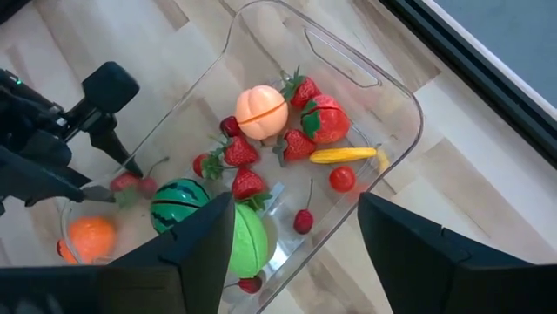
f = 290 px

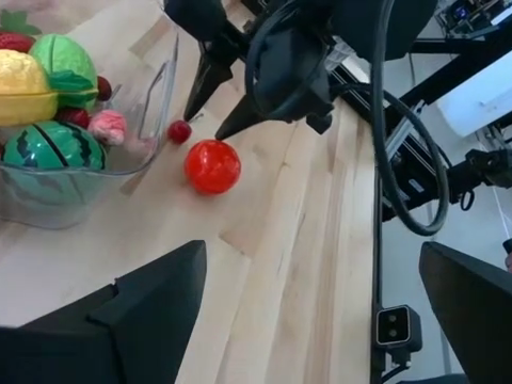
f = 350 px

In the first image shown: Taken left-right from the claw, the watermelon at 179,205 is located 3.9 inches left.
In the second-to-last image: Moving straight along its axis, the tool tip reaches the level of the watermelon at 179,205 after 5.0 inches.
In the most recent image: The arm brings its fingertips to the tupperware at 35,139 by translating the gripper 6.3 inches left, 0.7 inches up and 4.3 inches forward.
